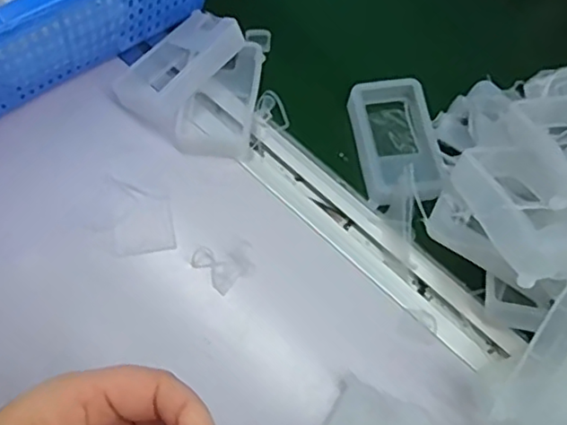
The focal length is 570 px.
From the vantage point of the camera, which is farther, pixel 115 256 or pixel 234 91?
pixel 234 91

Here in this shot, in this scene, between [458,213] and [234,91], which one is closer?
[458,213]

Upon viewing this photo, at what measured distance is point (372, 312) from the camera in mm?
385

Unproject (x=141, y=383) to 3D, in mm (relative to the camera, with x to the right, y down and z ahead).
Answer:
(-56, 68, 216)

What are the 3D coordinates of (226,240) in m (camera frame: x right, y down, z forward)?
(-0.041, 0.021, 0.398)

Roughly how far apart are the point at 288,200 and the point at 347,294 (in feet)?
0.271

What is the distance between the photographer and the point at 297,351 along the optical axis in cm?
36.9

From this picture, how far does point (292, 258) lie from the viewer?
39.6 centimetres

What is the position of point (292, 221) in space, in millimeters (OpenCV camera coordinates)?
(5, 8, 410)

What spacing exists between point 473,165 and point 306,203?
0.120 meters

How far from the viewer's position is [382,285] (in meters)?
0.399

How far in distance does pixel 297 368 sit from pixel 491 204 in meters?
0.150

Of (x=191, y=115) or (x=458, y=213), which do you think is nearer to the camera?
(x=458, y=213)

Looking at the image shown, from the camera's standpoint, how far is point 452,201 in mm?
370

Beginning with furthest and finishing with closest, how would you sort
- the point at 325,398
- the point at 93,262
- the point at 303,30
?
the point at 303,30 → the point at 93,262 → the point at 325,398

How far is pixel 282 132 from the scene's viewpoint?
1.456 ft

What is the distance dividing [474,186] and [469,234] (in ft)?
0.103

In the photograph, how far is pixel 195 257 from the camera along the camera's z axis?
393 mm

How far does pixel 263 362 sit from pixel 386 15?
34.85 inches

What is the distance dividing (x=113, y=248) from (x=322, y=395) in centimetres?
17.5

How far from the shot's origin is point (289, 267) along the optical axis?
392 millimetres

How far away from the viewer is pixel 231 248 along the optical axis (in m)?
0.395

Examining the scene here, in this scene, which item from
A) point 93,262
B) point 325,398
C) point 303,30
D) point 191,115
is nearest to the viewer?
point 325,398
